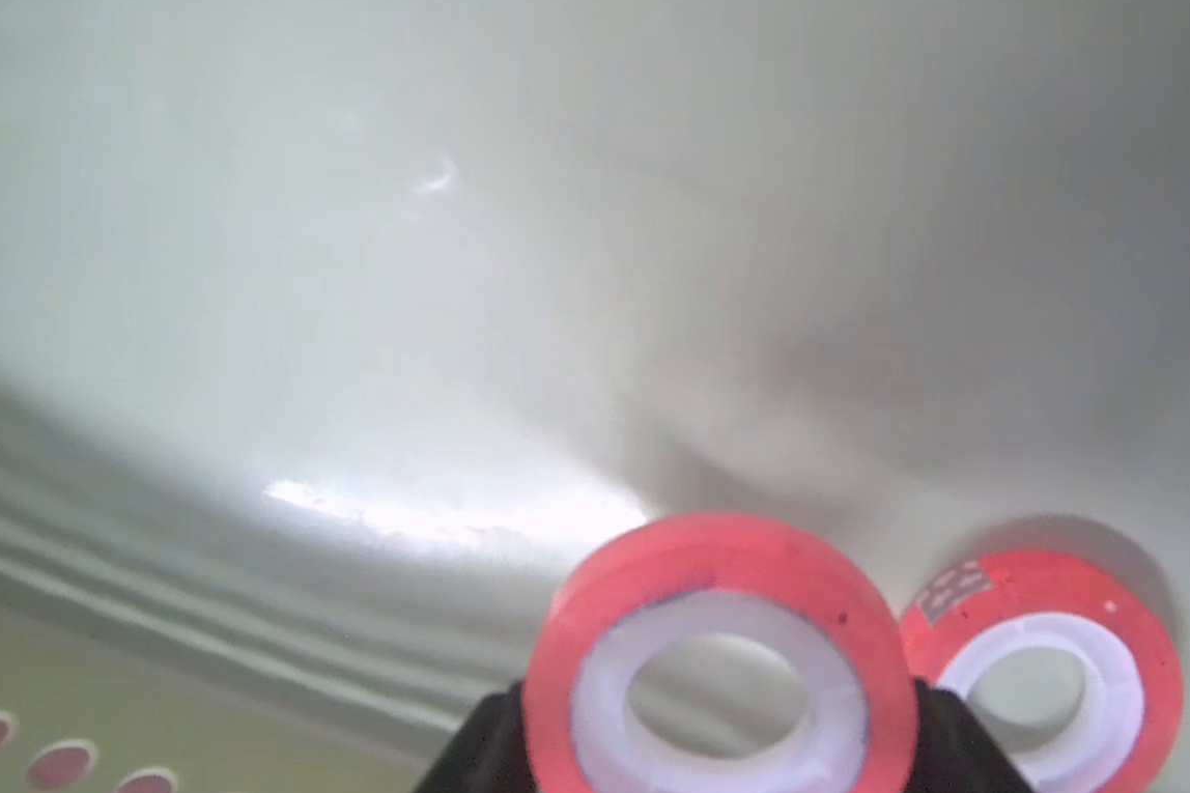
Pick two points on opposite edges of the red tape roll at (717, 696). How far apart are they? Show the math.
True size ≈ 4.7 cm
Opposite edges: (523, 696), (913, 696)
Apparent size = 913 - 523 = 390 px
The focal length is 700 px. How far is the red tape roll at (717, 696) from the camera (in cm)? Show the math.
Depth = focal length × true size / apparent size = 700 × 4.7 / 390 = 8.4 cm
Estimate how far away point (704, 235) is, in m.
0.118
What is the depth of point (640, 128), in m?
0.114
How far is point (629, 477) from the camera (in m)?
0.128
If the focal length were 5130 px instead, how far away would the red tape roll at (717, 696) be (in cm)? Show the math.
Depth = focal length × true size / apparent size = 5130 × 4.7 / 390 = 61.8 cm
